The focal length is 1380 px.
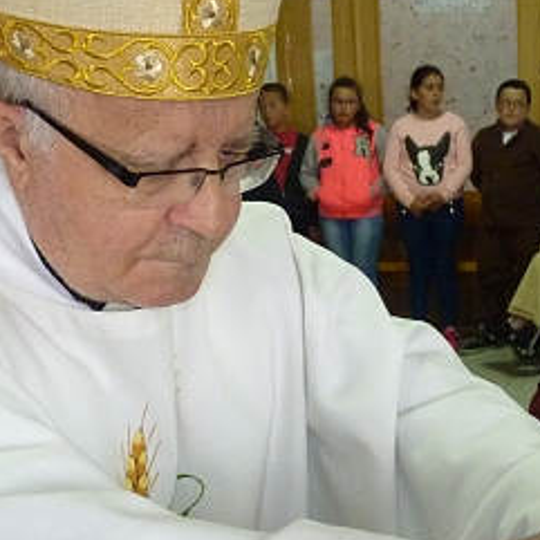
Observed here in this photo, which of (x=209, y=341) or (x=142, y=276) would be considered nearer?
(x=142, y=276)

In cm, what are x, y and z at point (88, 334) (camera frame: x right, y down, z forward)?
(-19, 7, 145)

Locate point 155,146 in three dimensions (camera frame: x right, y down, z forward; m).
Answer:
(-0.10, -0.11, 1.27)

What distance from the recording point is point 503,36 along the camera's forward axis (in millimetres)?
8938

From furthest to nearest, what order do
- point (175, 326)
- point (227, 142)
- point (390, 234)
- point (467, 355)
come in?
point (390, 234)
point (467, 355)
point (175, 326)
point (227, 142)

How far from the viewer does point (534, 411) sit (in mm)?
3389

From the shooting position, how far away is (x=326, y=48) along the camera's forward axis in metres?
9.36

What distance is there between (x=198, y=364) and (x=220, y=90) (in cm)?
38

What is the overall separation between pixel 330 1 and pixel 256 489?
313 inches

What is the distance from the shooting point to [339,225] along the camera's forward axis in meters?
8.33

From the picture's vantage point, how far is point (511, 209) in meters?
8.02

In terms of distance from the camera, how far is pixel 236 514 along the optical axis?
158cm

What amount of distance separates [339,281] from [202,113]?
0.41m

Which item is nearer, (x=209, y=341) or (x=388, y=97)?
(x=209, y=341)

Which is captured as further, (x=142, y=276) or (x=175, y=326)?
(x=175, y=326)

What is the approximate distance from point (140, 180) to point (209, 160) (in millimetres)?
71

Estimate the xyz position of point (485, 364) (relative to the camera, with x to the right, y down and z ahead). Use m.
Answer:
(1.15, 0.50, 7.28)

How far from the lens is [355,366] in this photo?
5.19ft

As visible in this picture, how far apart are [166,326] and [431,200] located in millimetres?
6611

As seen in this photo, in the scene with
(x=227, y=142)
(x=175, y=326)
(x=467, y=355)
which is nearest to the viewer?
(x=227, y=142)

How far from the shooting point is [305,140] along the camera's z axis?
8660 mm

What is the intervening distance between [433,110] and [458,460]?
698 cm

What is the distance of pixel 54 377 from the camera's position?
1.40 m
